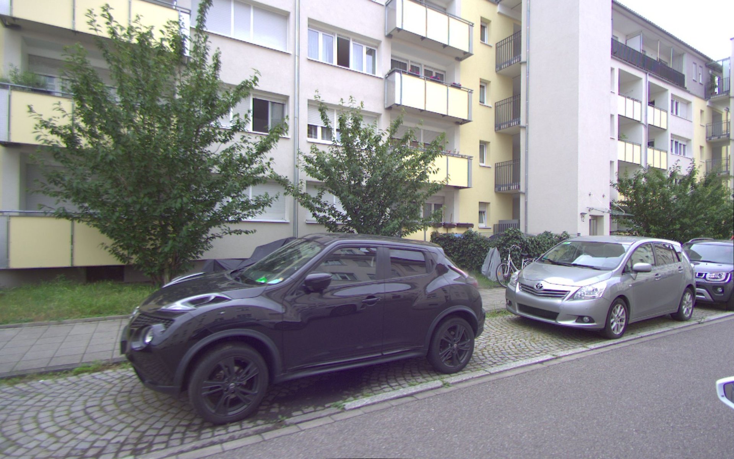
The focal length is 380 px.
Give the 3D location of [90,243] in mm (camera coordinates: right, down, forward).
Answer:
(-6957, 276, 9383)

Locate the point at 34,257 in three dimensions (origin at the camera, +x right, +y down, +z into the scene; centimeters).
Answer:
(-787, 58, 885)

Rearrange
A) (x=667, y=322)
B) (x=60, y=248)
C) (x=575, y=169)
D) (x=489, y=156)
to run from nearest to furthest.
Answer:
(x=667, y=322), (x=60, y=248), (x=575, y=169), (x=489, y=156)

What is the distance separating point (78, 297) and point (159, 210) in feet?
7.98

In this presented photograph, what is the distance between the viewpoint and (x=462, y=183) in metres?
16.8

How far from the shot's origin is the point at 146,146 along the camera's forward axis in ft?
22.7

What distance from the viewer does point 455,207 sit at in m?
16.7

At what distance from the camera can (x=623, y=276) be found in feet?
20.7

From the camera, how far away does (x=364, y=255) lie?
422 centimetres

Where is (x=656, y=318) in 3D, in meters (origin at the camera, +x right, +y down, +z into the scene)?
(5.48, 1.58, 7.20)

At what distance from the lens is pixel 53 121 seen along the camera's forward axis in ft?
25.0

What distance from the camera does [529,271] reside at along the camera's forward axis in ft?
21.8

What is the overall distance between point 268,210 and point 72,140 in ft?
18.7

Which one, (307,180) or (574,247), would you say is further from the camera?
(307,180)

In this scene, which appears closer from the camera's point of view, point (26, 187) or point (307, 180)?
point (26, 187)

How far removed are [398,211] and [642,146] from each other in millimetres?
23600

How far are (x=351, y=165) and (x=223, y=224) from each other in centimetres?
484

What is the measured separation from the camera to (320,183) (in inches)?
465

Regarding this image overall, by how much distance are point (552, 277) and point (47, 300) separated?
325 inches

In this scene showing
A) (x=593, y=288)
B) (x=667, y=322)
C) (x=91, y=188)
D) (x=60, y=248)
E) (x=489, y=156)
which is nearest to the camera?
(x=593, y=288)

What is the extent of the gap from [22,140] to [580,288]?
42.0 feet

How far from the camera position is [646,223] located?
19345mm

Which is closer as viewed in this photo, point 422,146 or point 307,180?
point 422,146
